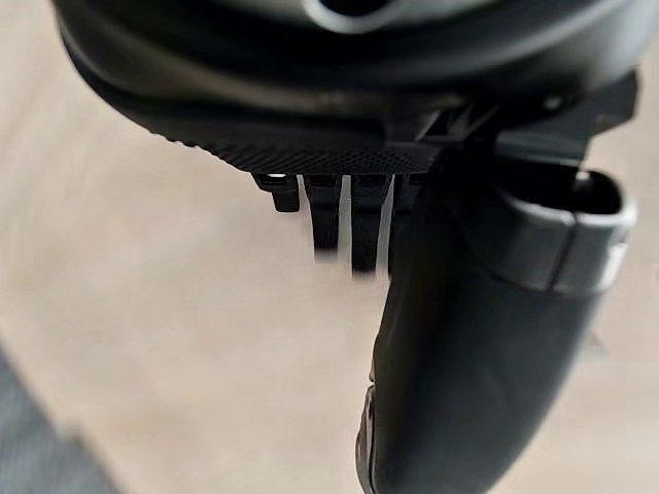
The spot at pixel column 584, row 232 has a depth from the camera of 4 centimetres.
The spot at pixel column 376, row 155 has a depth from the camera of 7 centimetres.
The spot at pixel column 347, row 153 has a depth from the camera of 6 centimetres.
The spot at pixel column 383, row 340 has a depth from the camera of 7 centimetres.
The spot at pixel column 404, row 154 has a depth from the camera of 6 centimetres.
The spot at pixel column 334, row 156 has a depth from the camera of 7 centimetres.
